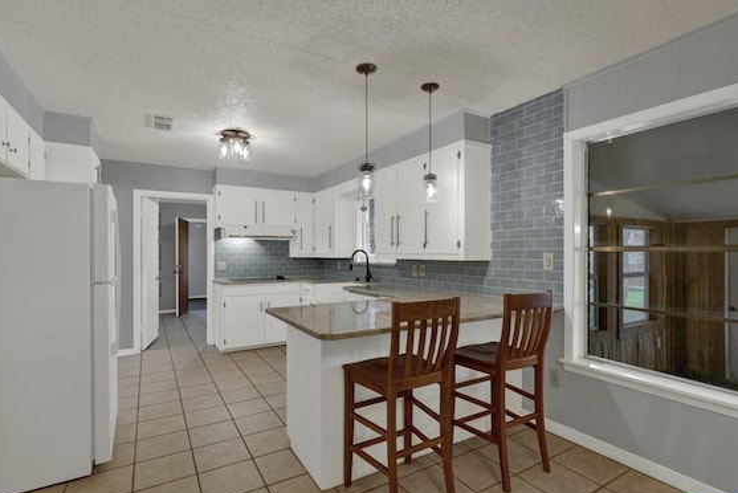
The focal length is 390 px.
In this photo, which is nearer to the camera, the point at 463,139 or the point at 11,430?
the point at 11,430

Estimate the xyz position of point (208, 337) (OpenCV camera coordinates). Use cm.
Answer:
(-225, 128, 545)

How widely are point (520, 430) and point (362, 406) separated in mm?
1417

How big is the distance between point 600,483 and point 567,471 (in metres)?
0.18

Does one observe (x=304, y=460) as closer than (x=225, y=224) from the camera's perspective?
Yes

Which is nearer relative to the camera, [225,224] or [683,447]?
[683,447]

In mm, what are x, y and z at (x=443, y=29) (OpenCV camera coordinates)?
(393, -1144, 2051)

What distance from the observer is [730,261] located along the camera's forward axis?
203 centimetres

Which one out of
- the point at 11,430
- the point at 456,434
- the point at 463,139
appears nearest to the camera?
the point at 11,430

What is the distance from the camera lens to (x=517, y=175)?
3.09m

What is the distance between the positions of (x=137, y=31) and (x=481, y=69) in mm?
1995

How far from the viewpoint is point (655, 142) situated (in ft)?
7.88

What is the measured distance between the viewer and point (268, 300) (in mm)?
5204

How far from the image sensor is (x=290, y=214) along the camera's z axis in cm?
564

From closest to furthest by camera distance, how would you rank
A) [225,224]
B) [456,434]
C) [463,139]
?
[456,434] < [463,139] < [225,224]

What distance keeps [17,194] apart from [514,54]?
2.91m

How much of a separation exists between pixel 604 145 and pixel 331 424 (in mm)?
2521

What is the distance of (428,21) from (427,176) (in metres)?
1.02

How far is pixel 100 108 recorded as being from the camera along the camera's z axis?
3141 mm

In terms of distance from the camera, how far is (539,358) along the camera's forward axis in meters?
2.27

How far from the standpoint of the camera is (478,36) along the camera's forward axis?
83.1 inches

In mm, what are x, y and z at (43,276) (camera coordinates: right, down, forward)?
(-1806, 166, 2161)

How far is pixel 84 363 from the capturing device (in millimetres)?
2235
